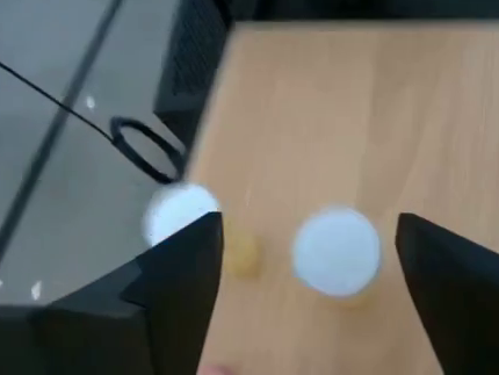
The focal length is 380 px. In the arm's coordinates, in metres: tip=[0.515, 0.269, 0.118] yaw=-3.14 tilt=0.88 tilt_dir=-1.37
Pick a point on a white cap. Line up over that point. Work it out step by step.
White cap: pixel (335, 243)
Going straight down, the gripper lands at: (312, 239)
Offset right in the picture ≈ 0.007 m
Offset up in the picture ≈ -0.001 m
Picture right, in the arm's axes = (cos(yaw), sin(yaw)) = (cos(-3.14), sin(-3.14)) = (-1.000, -0.002)
Picture up, in the arm's axes = (-sin(yaw), cos(yaw)) = (0.002, -1.000)
Move = offset right · picture right + offset up · picture up = 0.007 · (-1.000, -0.002) + (-0.001) · (0.002, -1.000) = (-0.007, 0.001) m
Target = tip + move = (0.515, 0.269) + (-0.007, 0.001) = (0.508, 0.270) m
Length of the move = √((-0.007)² + 0.001²) = 0.007 m
Lined up already (within 0.02 m)? 0.007 < 0.02, so yes
